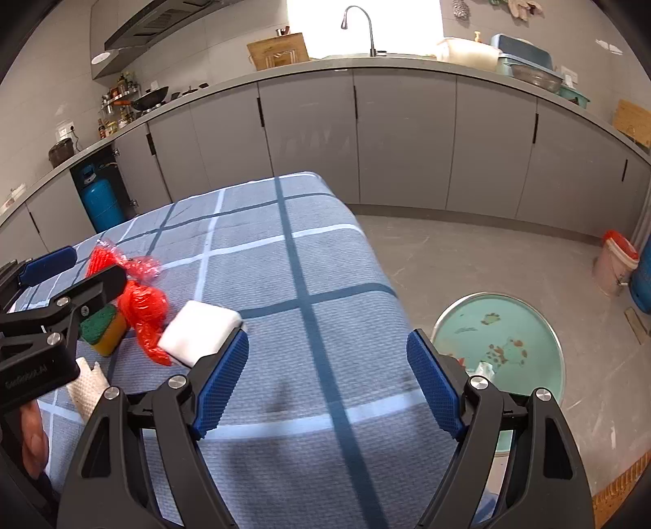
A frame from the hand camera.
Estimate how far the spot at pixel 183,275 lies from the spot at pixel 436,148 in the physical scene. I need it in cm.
105.9 cm

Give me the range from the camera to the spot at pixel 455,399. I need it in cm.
6.6 cm

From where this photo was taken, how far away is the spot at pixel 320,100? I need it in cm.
89.2 cm

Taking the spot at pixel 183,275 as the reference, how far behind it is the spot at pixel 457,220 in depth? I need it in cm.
86.5 cm

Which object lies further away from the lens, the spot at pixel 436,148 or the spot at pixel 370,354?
The spot at pixel 436,148

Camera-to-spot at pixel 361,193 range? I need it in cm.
116.3 cm

